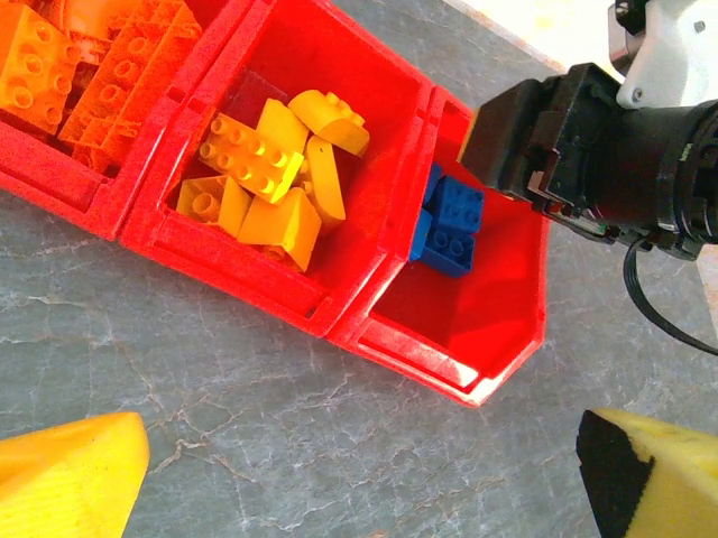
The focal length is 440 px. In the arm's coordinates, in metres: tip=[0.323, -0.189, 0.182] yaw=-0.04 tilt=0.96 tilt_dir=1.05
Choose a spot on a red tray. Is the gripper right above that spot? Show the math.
Red tray: at (241, 269)
Where the gripper would land: (184, 438)
Offset right in the picture ≈ 0.010 m
Offset up in the picture ≈ 0.082 m
Picture right, in the arm's axes = (cos(yaw), sin(yaw)) = (cos(-0.04), sin(-0.04)) = (0.999, -0.040)
Picture up, in the arm's axes = (-sin(yaw), cos(yaw)) = (0.040, 0.999)
Move = offset right * picture right + offset up * picture up = 0.010 * (0.999, -0.040) + 0.082 * (0.040, 0.999) = (0.013, 0.082) m
Target = tip + move = (0.323, -0.189) + (0.013, 0.082) = (0.336, -0.107) m
Length of the move = sqrt(0.013^2 + 0.082^2) = 0.083 m
Lined up (within 0.02 m)? 0.083 >= 0.02, so no
